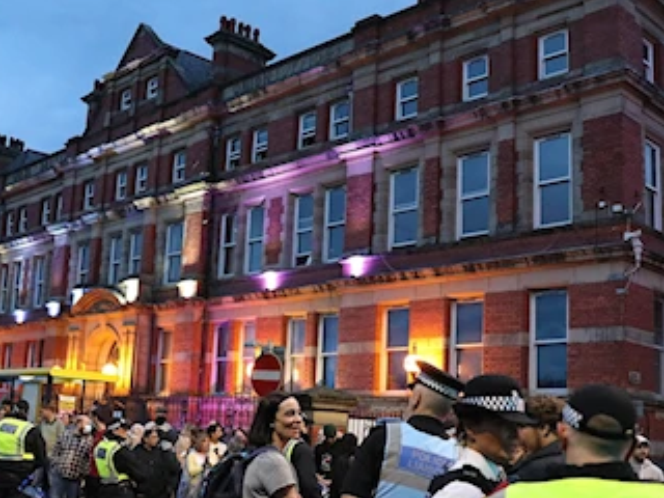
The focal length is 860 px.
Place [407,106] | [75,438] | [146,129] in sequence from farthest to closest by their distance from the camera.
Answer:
[146,129]
[407,106]
[75,438]

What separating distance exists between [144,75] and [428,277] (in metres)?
16.4

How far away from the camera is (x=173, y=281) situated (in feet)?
93.5

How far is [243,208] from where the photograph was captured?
2680 cm

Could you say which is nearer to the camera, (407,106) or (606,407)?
(606,407)

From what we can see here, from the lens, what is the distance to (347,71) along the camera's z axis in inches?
962

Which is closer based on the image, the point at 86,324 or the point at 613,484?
the point at 613,484

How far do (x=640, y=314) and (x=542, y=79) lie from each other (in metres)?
5.85

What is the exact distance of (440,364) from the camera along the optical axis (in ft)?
66.2

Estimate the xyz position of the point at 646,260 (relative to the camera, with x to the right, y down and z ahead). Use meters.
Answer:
(6.39, 0.24, 17.63)

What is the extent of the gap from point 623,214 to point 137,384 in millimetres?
16499

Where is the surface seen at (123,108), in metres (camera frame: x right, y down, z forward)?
(-7.97, -5.34, 33.17)

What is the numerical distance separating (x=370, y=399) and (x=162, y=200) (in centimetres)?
1167

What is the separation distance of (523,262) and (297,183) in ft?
27.9

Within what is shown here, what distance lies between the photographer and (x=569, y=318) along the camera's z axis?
18073mm

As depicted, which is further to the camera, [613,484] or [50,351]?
[50,351]

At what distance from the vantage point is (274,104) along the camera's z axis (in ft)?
86.9

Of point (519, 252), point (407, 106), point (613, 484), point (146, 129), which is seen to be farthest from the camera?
point (146, 129)

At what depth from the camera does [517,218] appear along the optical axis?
19.6m

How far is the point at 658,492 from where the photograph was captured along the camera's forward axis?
2.62 meters

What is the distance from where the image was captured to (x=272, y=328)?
80.9 feet

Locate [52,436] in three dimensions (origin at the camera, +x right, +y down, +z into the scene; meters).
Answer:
(-5.71, 3.84, 17.48)

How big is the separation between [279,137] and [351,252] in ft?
17.2
